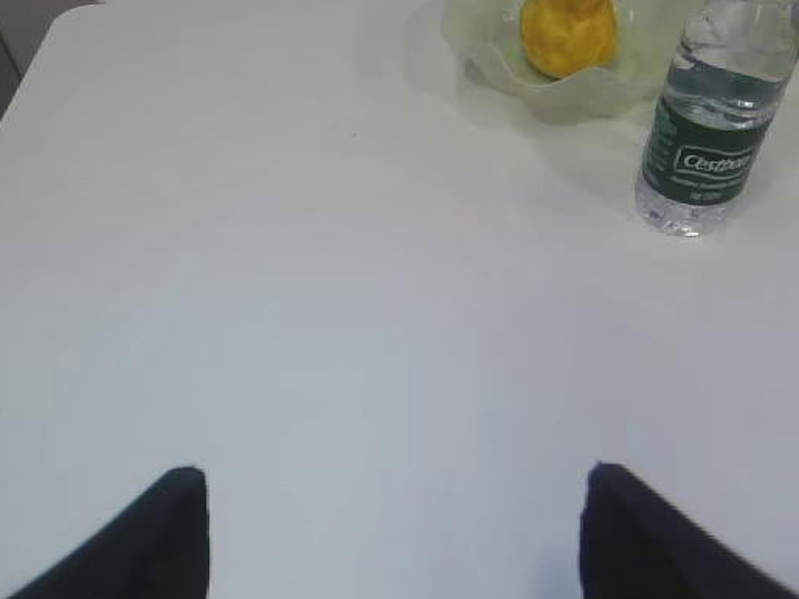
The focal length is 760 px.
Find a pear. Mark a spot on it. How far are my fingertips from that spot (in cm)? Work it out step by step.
Where the fingertips would meet: at (393, 520), depth ≈ 12.0 cm
Pear: at (567, 19), depth ≈ 52.8 cm
Ahead = object depth - fingertip depth = 52.8 - 12.0 = 40.8 cm
Right of the fingertips ≈ 12.7 cm
Down from the fingertips ≈ -23.8 cm
Distance = √(ahead² + right² + down²) = √(40.8² + 12.7² + (-23.8)²) = 48.9 cm
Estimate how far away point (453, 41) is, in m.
0.527
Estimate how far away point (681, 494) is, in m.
0.362
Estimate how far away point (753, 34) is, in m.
0.371
